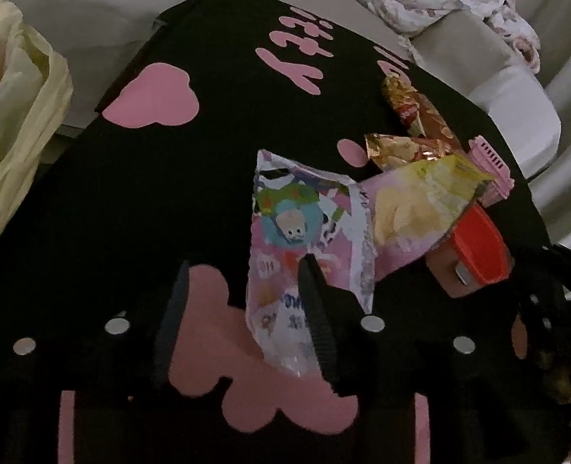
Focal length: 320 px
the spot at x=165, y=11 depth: 339 millimeters
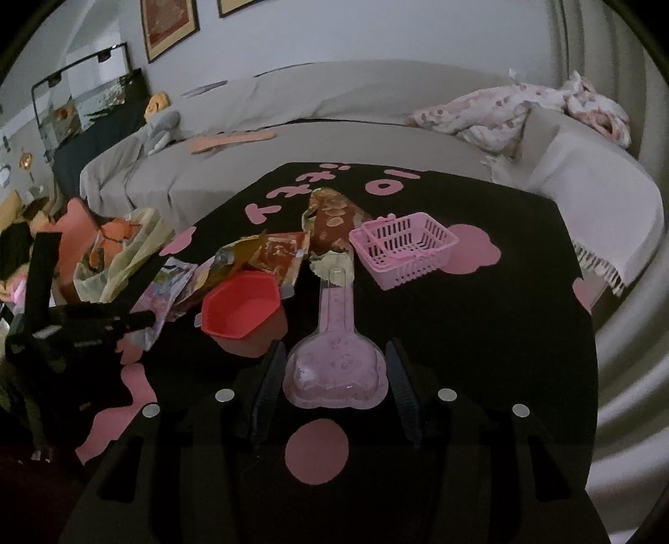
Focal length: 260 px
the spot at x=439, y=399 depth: 73 millimeters
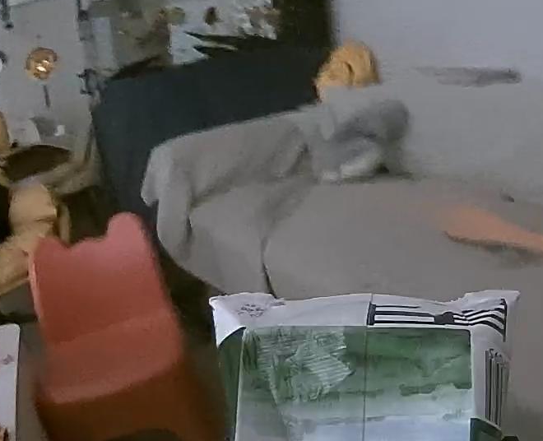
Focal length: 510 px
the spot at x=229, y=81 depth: 1969 millimeters
